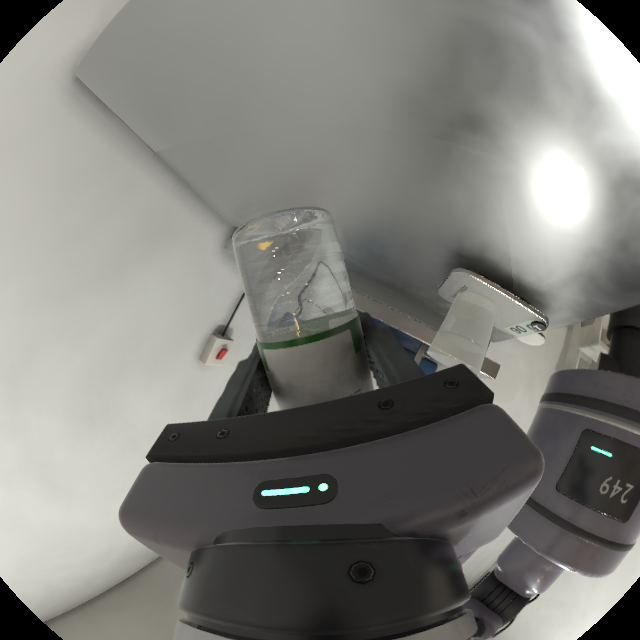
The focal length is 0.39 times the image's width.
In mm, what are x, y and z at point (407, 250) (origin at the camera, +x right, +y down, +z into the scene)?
(93, -74, 243)

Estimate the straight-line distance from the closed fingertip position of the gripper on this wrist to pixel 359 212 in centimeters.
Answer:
13.0

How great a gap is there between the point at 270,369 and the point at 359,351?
0.050 metres

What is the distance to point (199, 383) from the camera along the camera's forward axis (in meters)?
0.659

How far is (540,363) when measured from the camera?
1.321m

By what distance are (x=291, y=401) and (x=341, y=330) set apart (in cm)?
4.7

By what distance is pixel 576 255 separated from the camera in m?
0.096

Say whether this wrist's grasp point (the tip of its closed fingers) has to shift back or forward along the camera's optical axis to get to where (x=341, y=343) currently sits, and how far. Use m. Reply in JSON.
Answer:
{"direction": "back", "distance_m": 0.062}

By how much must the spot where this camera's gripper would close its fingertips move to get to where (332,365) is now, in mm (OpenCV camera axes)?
(10, 8, -63)

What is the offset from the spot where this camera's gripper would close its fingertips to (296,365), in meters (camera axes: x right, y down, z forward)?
(-0.008, 0.008, -0.064)

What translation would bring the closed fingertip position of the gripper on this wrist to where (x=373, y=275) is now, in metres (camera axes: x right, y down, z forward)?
(0.087, -0.084, 0.190)

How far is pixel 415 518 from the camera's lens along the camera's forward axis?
3.2 cm

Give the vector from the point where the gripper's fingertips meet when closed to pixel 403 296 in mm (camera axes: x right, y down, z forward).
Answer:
(150, -56, 232)

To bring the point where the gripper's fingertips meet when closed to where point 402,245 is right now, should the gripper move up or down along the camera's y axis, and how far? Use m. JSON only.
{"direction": "up", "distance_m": 0.092}

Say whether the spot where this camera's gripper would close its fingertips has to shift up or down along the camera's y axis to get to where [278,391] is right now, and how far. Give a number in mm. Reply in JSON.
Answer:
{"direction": "down", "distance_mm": 26}

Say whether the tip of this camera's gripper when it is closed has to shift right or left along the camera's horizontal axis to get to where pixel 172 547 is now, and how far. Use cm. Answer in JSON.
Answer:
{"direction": "left", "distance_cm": 3.2}

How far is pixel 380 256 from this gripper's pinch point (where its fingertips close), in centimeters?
16.4

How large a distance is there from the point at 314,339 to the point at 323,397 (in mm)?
31

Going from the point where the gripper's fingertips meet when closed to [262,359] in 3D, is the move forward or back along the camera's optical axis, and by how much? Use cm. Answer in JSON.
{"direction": "back", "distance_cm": 4.7}

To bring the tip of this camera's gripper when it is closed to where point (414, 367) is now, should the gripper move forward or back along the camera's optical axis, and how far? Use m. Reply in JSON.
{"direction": "back", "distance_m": 0.090}
